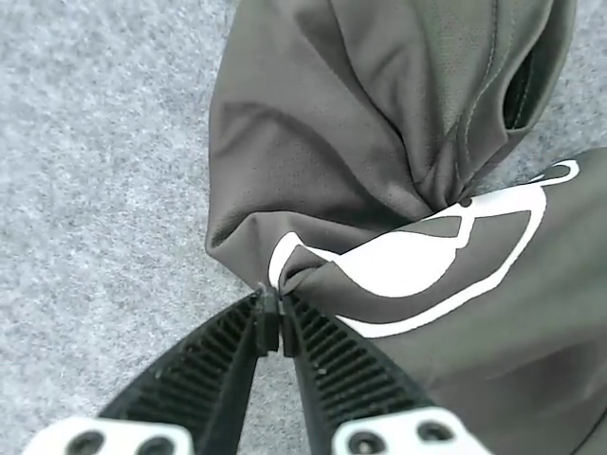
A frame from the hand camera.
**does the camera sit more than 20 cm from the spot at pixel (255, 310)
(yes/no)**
no

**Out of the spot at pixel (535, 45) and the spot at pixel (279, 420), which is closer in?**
the spot at pixel (535, 45)

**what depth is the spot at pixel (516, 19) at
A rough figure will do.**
about 14 cm

